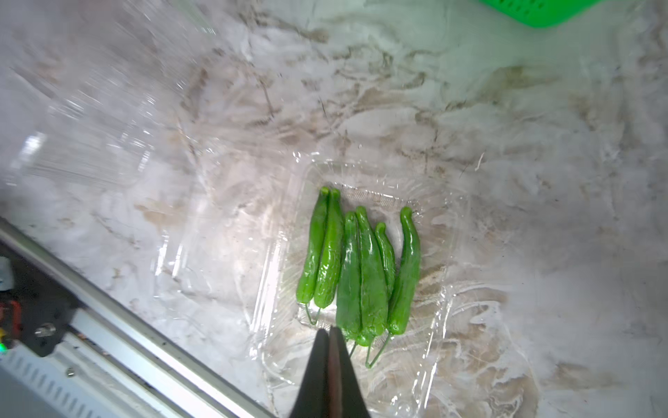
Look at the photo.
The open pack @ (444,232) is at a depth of 221 millimetres.
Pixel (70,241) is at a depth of 259 millimetres.
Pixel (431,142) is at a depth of 221 millimetres.
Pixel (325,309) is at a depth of 233 millimetres.
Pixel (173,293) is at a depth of 248 millimetres.
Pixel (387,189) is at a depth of 225 millimetres.
